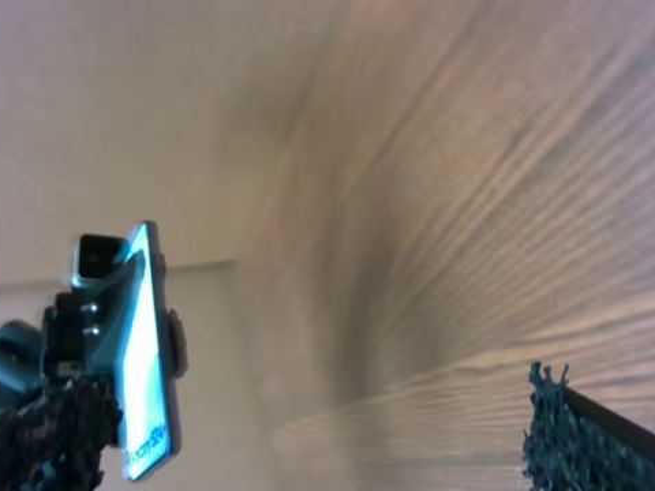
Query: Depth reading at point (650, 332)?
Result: 23.1 cm
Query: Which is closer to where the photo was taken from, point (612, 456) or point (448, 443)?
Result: Point (612, 456)
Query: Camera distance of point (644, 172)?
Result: 22.3 cm
